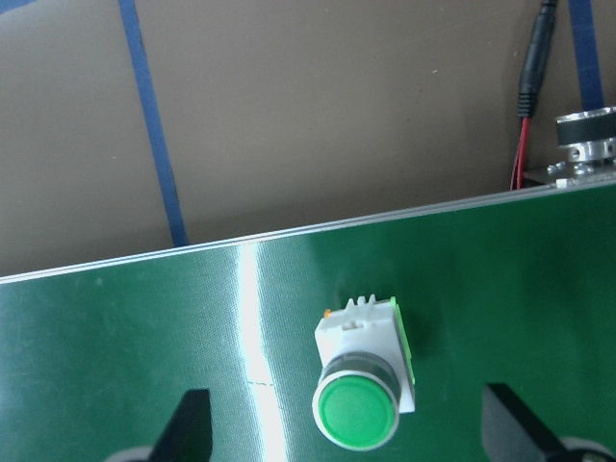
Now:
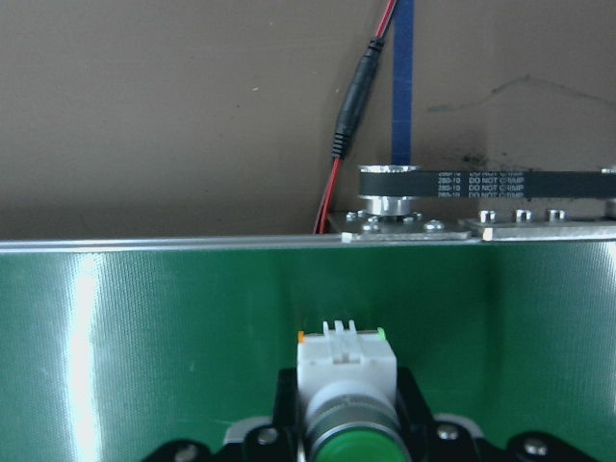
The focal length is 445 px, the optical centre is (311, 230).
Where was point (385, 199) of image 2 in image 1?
[589, 144]
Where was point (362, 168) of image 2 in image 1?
[558, 119]
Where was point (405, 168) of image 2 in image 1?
[607, 110]
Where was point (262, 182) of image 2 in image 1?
[452, 154]
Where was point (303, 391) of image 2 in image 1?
moved
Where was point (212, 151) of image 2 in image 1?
[403, 135]
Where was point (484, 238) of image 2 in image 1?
out of view
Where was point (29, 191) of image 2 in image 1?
[261, 196]
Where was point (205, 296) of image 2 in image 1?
[433, 254]
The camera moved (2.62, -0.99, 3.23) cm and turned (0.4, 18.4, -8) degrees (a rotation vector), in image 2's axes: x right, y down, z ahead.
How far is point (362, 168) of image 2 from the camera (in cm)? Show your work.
Same point in image 1: (558, 119)
Lens distortion: small
Without the rotation = (558, 119) rotated by (-0.4, -18.4, 8) degrees = (406, 157)
Parallax in x = 406 - 362 = 44 px
Pixels from centre = 406 - 311 = 95 px
Depth = (focal length * move right - pixels from centre * move ahead) / parallax = (445 * 2.62 - 95 * 3.23) / 44 = (1165.9 - 306.85) / 44 = 859.05 / 44 = 19.5 cm
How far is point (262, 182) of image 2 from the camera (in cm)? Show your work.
Same point in image 1: (452, 154)
Lens distortion: small
Without the rotation = (452, 154) rotated by (-0.4, -18.4, 8) degrees = (313, 171)
Parallax in x = 313 - 262 = 51 px
Pixels from centre = 313 - 311 = 2 px
Depth = (focal length * move right - pixels from centre * move ahead) / parallax = (445 * 2.62 - 2 * 3.23) / 51 = (1165.9 - 6.46) / 51 = 1159.44 / 51 = 22.7 cm
